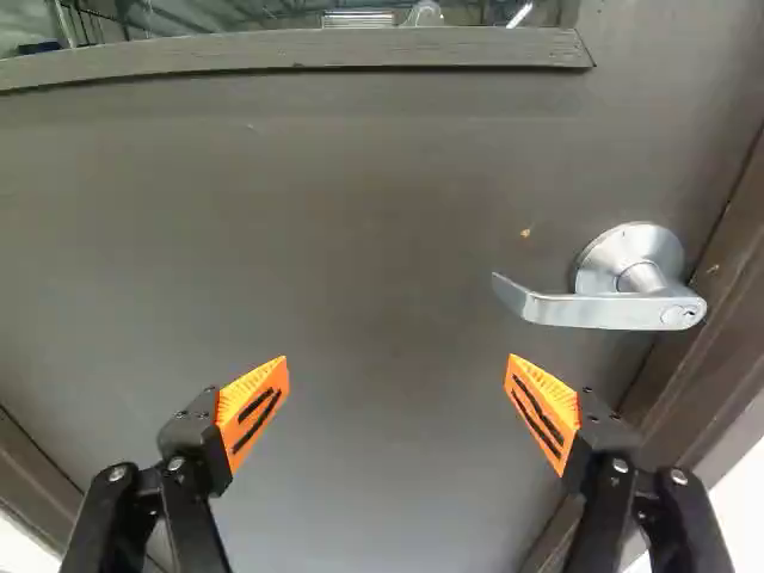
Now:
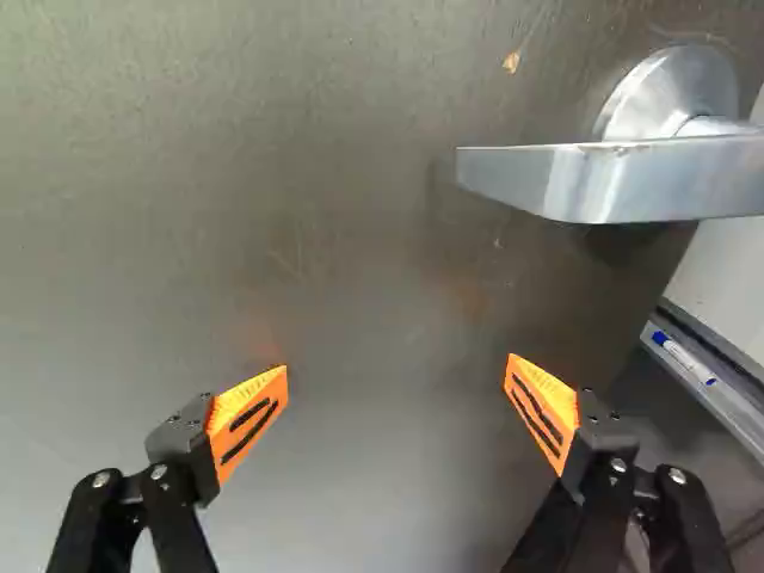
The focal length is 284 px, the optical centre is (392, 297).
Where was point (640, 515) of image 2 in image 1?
on the gripper
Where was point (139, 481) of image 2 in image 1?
on the gripper
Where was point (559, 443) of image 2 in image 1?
on the gripper
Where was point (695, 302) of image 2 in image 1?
hidden
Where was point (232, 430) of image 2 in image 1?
on the gripper
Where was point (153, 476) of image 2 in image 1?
on the gripper
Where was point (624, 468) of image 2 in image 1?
on the gripper
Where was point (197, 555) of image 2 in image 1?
on the gripper
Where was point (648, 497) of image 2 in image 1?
on the gripper
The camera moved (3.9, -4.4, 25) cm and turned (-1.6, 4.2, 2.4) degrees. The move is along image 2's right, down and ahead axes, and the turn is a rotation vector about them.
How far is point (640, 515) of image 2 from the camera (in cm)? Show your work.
In image 1: it moves with the camera, so can't triangulate
Depth by eye ≈ 10.2 cm
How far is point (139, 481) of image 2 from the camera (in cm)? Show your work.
In image 1: it moves with the camera, so can't triangulate
Depth by eye ≈ 9.8 cm
